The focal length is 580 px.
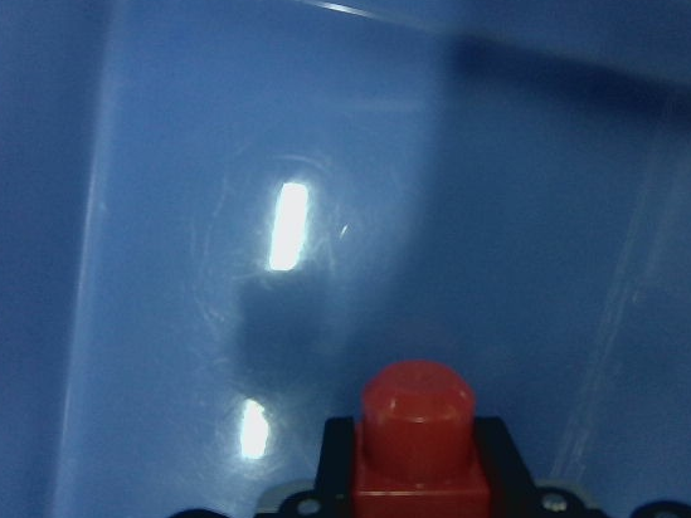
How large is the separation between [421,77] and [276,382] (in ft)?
0.295

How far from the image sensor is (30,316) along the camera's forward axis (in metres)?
0.147

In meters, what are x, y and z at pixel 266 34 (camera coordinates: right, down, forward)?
(-0.019, -0.054, 0.141)

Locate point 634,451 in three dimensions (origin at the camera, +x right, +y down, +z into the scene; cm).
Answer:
(8.1, 5.4, 16.1)

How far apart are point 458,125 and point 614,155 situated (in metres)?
0.040

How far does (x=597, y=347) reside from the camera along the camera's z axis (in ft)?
0.509

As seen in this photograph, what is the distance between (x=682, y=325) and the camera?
0.498 feet

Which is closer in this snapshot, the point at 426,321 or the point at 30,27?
the point at 30,27

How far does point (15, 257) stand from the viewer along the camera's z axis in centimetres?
13.8

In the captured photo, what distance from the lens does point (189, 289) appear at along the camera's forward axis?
15.8cm

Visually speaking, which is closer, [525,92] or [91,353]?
[525,92]

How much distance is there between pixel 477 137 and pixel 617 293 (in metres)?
0.056

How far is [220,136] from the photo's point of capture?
0.148m

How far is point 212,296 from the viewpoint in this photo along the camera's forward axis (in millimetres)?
158

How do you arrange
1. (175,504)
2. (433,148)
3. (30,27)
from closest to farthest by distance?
1. (30,27)
2. (433,148)
3. (175,504)

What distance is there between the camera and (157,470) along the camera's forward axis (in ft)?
0.563

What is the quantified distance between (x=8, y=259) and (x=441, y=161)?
10.5 centimetres

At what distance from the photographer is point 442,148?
0.145 metres

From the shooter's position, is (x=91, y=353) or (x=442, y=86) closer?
(x=442, y=86)

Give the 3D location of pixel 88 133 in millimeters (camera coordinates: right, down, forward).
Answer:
(-63, -31, 145)

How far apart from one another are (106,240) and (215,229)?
2.9cm

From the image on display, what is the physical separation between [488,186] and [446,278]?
0.026m

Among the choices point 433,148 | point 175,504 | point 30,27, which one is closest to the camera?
point 30,27
